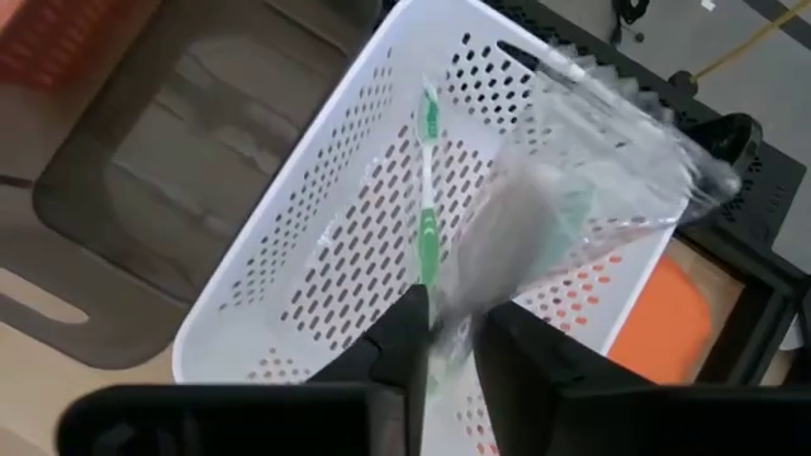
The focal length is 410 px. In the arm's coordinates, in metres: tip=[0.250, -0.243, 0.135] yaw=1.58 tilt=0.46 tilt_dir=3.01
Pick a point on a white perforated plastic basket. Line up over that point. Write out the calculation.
White perforated plastic basket: pixel (306, 284)
Spot straight below the gripper: (446, 298)
Error right in the picture ~ -0.059 m
Error up in the picture ~ -0.001 m
Picture right, in the arm's axes = (cos(yaw), sin(yaw)) = (cos(1.58), sin(1.58)) = (-0.009, 1.000)
Picture up, in the arm's axes = (-sin(yaw), cos(yaw)) = (-1.000, -0.009)
Move = error right * picture right + error up * picture up = -0.059 * (-0.009, 1.000) + (-0.001) * (-1.000, -0.009) = (0.002, -0.059) m
Target = tip + move = (0.250, -0.243) + (0.002, -0.059) = (0.252, -0.302) m
Length of the move = sqrt(0.002**2 + (-0.059)**2) = 0.059 m
Lined up to begin with (within 0.02 m)? 0.059 >= 0.02, so no
